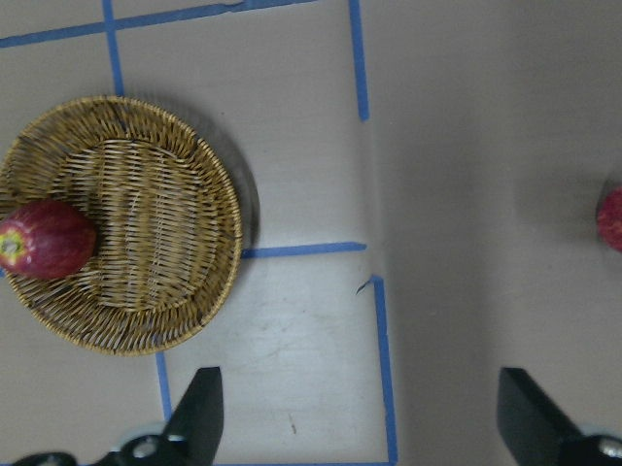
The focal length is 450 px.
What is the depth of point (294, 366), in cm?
46.5
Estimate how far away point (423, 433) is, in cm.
45.8
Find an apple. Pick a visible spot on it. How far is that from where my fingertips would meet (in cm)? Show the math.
Where the fingertips would meet: at (351, 342), depth ≈ 15.9 cm
Apple: at (46, 237), depth ≈ 39.4 cm
Forward = object depth - fingertip depth = 39.4 - 15.9 = 23.5 cm
Right of the fingertips ≈ -24.9 cm
Down from the fingertips ≈ -3.4 cm
Distance = √(forward² + right² + down²) = √(23.5² + (-24.9)² + (-3.4)²) = 34.4 cm
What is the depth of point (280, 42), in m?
0.423
